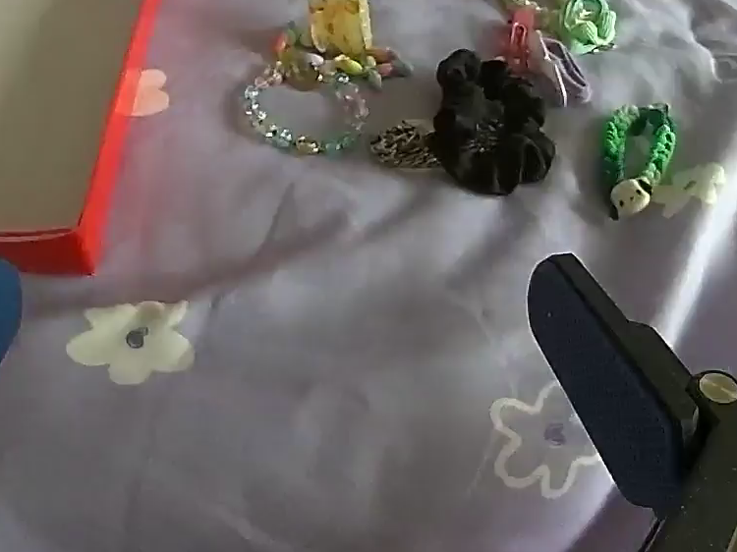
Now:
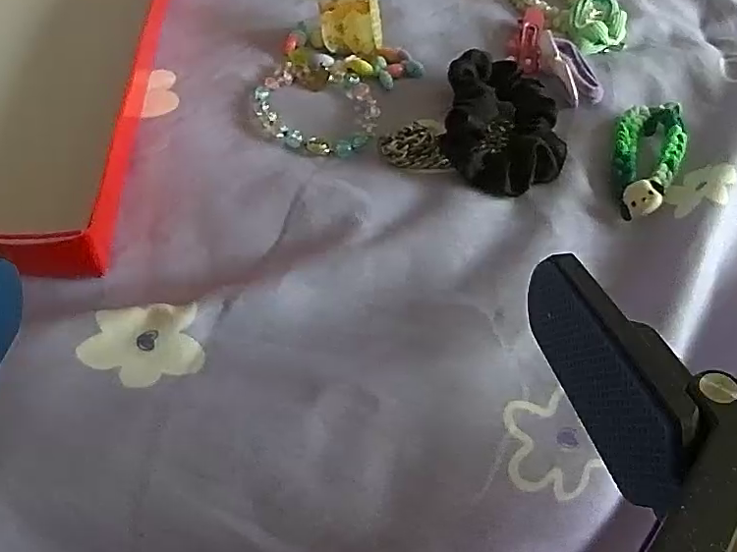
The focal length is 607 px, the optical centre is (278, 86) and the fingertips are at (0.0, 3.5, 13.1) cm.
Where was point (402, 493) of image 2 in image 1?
[393, 490]
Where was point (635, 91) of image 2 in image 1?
[624, 91]
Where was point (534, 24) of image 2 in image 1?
[523, 24]
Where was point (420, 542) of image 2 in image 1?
[412, 539]
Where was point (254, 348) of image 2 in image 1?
[245, 345]
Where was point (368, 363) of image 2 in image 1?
[358, 360]
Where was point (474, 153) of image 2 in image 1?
[462, 152]
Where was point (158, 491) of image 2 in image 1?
[153, 488]
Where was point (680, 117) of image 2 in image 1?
[669, 117]
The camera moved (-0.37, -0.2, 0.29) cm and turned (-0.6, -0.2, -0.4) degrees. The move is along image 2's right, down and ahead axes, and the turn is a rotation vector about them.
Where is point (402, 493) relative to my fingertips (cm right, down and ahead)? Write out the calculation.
In image 1: (393, 490)
Lens distortion: too large to triangulate
Depth ≈ 14.0 cm
Right of the camera ≈ 3.5 cm
Down from the camera ≈ 11.5 cm
Offset = (right, down, depth) − fingertips = (3.5, 11.5, 14.0) − (0.0, 3.5, 13.1) = (3.5, 8.0, 0.9) cm
If I closed now, would that point be between the fingertips? no
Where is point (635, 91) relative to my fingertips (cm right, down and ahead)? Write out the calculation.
In image 1: (624, 91)
Lens distortion: too large to triangulate
Depth ≈ 30.0 cm
Right of the camera ≈ 20.2 cm
Down from the camera ≈ 0.3 cm
Offset = (right, down, depth) − fingertips = (20.2, 0.3, 30.0) − (0.0, 3.5, 13.1) = (20.2, -3.2, 16.9) cm
If I closed now, would that point be between the fingertips? no
